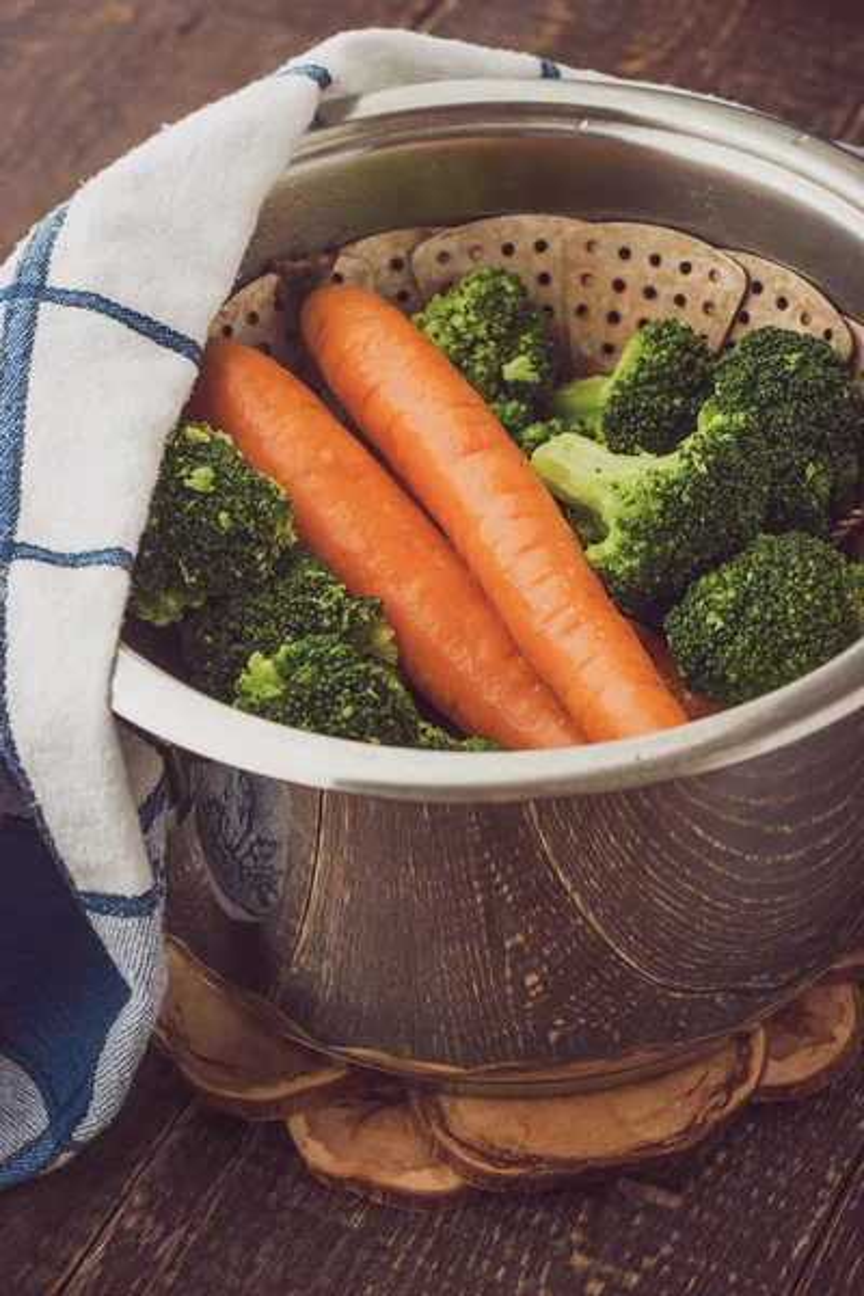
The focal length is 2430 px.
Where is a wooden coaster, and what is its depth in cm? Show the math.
Location: (590, 1122)
Edge pixels: (435, 1152), (754, 1087)
Size in pixels = sqrt((754 - 435)^2 + (1152 - 1087)^2) = 326 px
Actual size ≈ 8.6 cm
Depth = focal length * actual size / size in pixels = 2430 * 8.6 / 326 = 64.1 cm
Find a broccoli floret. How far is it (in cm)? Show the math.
Location: (662, 508)
Edge pixels: (558, 497), (765, 500)
Size in pixels = sqrt((765 - 558)^2 + (500 - 497)^2) = 207 px
Actual size ≈ 5.5 cm
Depth = focal length * actual size / size in pixels = 2430 * 5.5 / 207 = 64.6 cm
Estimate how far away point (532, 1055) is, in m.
0.617
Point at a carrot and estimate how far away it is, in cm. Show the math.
Location: (487, 508)
Edge pixels: (322, 288), (651, 729)
Size in pixels = sqrt((651 - 322)^2 + (729 - 288)^2) = 550 px
Actual size ≈ 15.1 cm
Depth = focal length * actual size / size in pixels = 2430 * 15.1 / 550 = 66.7 cm
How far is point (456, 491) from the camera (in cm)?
67.3
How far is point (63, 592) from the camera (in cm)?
58.6
